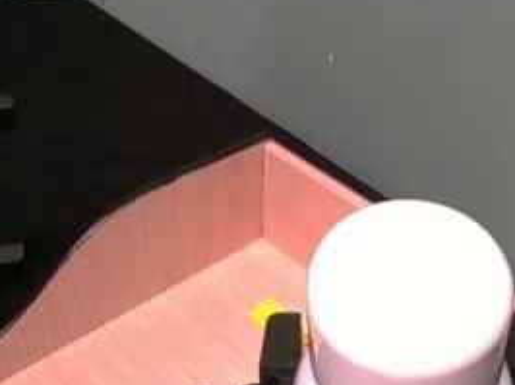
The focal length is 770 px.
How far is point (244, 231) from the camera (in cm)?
35.4
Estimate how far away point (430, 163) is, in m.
0.512
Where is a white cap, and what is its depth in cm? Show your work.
Position in the image: (409, 281)
Edges: (310, 321), (510, 321)
Apparent span = 510 - 310 = 200 px
Physical span ≈ 3.1 cm
Distance = focal length * physical span / apparent span = 770 * 3.1 / 200 = 11.9 cm
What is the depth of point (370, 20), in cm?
51.0
